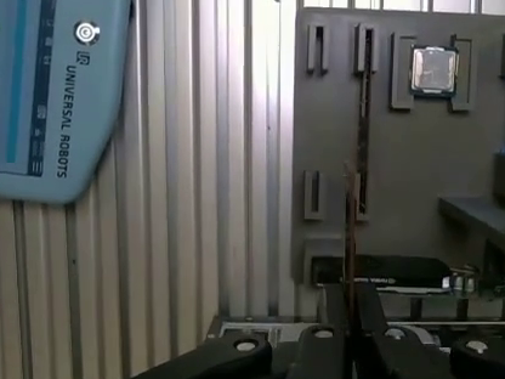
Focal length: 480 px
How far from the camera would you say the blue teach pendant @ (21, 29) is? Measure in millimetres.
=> 331 mm
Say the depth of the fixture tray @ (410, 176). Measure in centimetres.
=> 37.9 cm
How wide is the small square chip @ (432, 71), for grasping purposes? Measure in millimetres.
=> 34 mm
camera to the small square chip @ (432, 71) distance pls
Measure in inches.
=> 14.2 in
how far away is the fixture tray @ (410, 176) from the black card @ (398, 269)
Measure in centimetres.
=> 8.2 cm
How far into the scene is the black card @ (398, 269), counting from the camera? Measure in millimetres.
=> 331 mm
